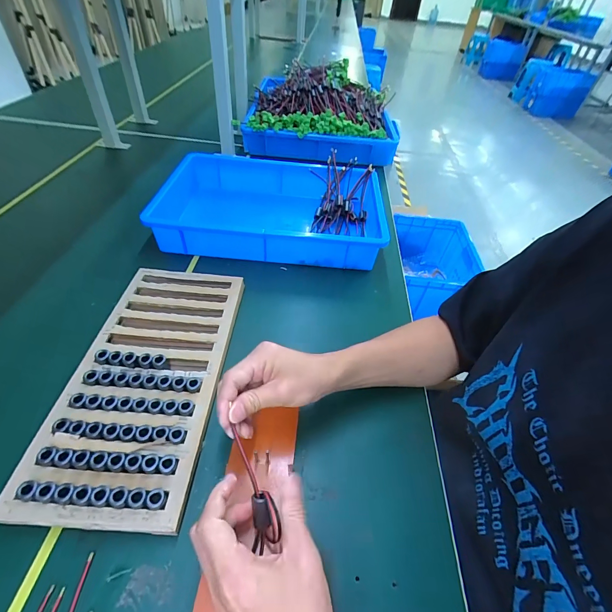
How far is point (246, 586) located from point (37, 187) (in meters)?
0.879

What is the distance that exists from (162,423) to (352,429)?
0.229m

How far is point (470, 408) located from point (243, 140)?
84.1 centimetres

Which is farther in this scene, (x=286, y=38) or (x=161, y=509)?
(x=286, y=38)

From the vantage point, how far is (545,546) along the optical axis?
239mm

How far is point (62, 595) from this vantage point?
28.9 cm

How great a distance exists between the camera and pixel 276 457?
0.377 m

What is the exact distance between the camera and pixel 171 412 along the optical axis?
1.251 ft

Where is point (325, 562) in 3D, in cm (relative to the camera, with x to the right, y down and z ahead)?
(1.9, 25.2, 32.3)

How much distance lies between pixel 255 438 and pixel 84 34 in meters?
2.410

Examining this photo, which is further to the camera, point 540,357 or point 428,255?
point 428,255

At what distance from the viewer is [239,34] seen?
64.1 centimetres

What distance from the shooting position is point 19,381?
464 mm

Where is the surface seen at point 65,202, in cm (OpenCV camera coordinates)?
(-56.6, -24.4, 77.4)

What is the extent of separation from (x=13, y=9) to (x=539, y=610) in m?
2.765

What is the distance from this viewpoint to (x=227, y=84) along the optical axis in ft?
2.267

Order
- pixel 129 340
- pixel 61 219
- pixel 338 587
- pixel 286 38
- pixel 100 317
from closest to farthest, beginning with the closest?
pixel 338 587
pixel 129 340
pixel 100 317
pixel 61 219
pixel 286 38

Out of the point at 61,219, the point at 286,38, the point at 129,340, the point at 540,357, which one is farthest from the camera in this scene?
the point at 286,38

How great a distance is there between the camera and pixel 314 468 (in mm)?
383

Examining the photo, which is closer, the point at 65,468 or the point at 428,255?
the point at 65,468

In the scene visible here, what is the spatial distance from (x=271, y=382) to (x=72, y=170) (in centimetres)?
76.7

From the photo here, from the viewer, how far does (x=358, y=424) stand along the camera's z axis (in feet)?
1.394

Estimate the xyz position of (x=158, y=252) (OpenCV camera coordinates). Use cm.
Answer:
(-27.0, -9.8, 60.3)
